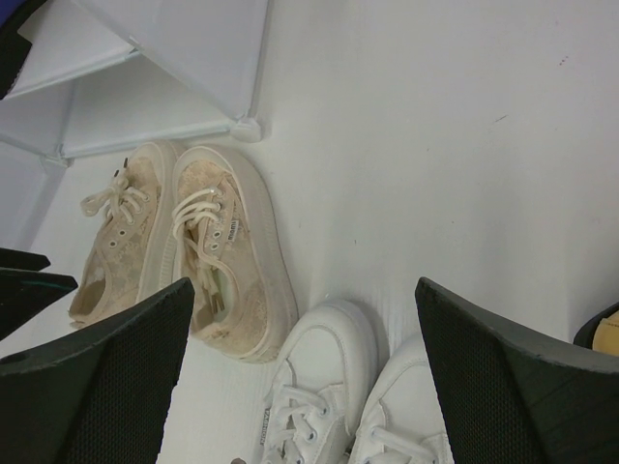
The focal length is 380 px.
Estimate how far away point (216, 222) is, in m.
0.364
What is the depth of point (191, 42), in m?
0.354
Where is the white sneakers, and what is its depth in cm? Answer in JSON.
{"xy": [329, 406], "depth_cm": 27.9}
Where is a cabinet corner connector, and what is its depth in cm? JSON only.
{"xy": [247, 129], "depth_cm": 42.4}
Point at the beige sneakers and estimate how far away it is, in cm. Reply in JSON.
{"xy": [184, 251], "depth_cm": 34.8}
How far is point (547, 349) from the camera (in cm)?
7.8
